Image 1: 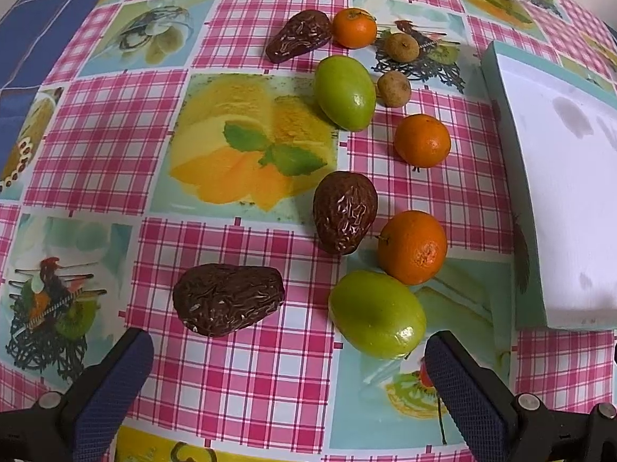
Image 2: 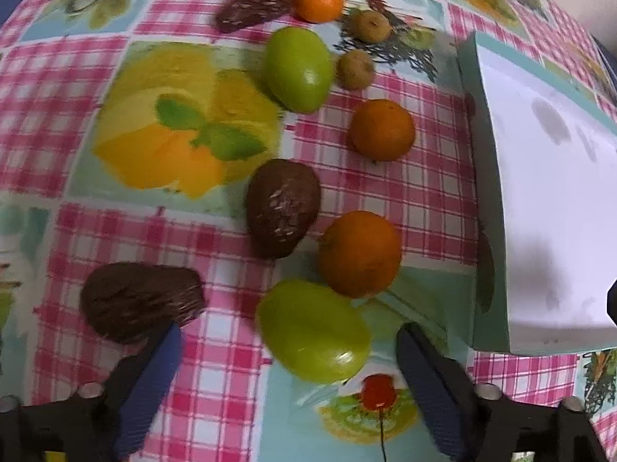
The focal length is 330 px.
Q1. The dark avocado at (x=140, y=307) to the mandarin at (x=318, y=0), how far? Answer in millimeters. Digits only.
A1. 211

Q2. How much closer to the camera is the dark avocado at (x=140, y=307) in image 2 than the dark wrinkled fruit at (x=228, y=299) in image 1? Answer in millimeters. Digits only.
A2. 30

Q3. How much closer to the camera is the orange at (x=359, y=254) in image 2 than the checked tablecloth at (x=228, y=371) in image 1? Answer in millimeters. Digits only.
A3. 33

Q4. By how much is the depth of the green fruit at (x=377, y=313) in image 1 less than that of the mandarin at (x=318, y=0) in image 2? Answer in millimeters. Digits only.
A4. 38

